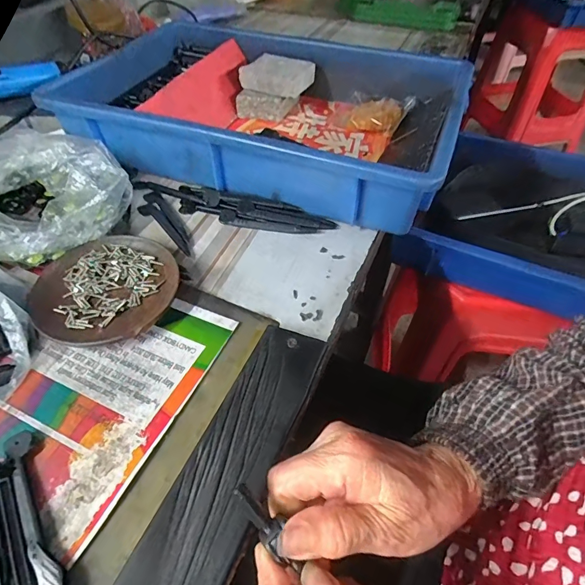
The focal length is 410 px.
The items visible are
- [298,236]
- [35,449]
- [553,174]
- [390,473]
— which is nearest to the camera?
[390,473]

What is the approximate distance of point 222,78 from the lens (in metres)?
0.575

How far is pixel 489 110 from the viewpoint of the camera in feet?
6.004

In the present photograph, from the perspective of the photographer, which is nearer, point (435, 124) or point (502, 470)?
point (502, 470)

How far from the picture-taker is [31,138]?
424mm

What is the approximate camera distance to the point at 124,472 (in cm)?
25.0

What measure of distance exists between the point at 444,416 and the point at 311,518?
0.131 meters

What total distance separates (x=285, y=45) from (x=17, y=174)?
1.362ft

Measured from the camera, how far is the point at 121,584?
20.8 centimetres

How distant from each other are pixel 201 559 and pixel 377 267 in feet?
2.278

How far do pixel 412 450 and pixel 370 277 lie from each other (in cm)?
65.3

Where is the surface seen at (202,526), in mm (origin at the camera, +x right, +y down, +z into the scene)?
(-50, 129, 226)

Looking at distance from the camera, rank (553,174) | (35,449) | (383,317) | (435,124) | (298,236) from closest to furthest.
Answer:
(35,449)
(298,236)
(435,124)
(553,174)
(383,317)

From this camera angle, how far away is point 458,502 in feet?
0.710

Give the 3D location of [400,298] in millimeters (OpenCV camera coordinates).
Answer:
(236, 13, 892)

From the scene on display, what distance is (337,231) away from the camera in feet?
1.358

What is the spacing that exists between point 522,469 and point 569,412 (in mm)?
57

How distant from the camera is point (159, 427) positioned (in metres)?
0.271

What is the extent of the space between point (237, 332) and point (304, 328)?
54 mm

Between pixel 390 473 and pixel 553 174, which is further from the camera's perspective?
pixel 553 174

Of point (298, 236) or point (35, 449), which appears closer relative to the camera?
point (35, 449)

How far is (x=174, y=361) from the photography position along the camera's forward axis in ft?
1.005

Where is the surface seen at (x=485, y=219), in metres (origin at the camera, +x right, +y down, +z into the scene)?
(0.267, -0.101, 0.568)
